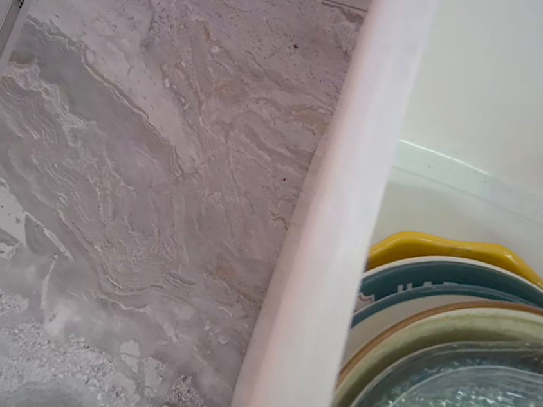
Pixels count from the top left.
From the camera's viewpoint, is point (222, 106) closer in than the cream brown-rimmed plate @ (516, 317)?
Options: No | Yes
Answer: No
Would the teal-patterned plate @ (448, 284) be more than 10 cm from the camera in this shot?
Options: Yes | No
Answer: Yes
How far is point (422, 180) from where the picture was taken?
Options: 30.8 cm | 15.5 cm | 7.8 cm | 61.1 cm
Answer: 30.8 cm
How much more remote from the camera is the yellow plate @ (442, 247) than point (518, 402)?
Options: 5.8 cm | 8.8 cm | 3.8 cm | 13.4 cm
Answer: 3.8 cm
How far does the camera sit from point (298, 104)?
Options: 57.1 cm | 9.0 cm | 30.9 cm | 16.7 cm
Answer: 30.9 cm
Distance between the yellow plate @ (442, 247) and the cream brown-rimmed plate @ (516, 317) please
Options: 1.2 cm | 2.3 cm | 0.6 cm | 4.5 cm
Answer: 4.5 cm
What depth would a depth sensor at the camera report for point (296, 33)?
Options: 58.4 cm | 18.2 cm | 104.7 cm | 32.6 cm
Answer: 32.6 cm
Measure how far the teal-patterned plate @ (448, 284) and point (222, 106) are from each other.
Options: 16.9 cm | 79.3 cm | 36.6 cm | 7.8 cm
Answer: 16.9 cm
